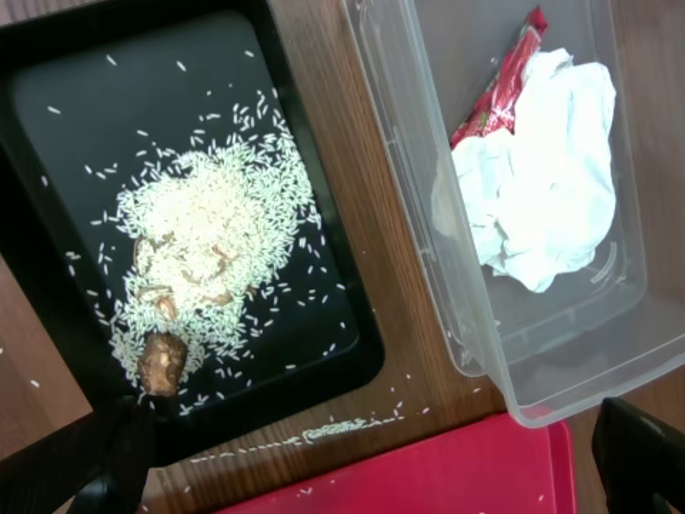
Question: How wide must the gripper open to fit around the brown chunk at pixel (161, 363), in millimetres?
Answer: 28 mm

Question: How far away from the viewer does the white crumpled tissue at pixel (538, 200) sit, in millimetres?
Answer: 328 mm

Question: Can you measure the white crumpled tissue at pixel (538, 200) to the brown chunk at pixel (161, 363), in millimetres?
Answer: 281 mm

